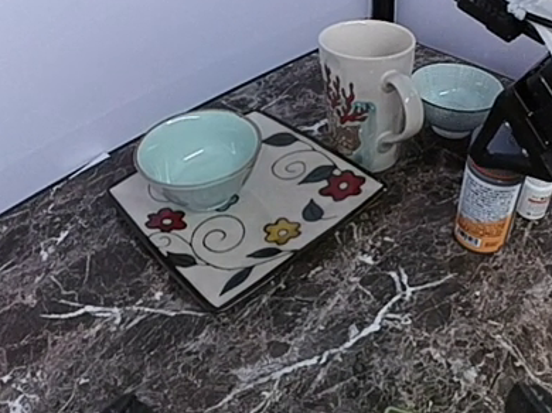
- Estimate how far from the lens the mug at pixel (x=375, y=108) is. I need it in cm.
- 44.9 centimetres
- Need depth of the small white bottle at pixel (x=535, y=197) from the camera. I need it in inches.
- 16.7 inches
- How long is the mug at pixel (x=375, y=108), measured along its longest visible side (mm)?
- 154 millimetres
